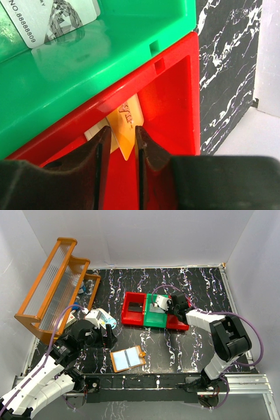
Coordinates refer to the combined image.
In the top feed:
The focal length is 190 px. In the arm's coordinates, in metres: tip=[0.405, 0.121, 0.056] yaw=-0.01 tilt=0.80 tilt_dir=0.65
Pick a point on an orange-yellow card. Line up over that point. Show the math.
Orange-yellow card: at (127, 118)
Where the gripper would land: (112, 123)
Offset right in the picture ≈ 0.018 m
Offset up in the picture ≈ -0.003 m
Picture right, in the arm's axes = (cos(yaw), sin(yaw)) = (cos(-0.01), sin(-0.01)) = (1.000, -0.010)
Picture up, in the arm's axes = (-sin(yaw), cos(yaw)) = (0.010, 1.000)
Move = offset right × picture right + offset up × picture up = 0.018 × (1.000, -0.010) + (-0.003) × (0.010, 1.000) = (0.018, -0.003) m
New position = tip + move = (0.405, 0.121) + (0.018, -0.003) = (0.423, 0.118) m
Distance to move = √(0.018² + (-0.003)²) = 0.018 m
Lined up before moving (within 0.02 m)? 0.018 < 0.02, so yes
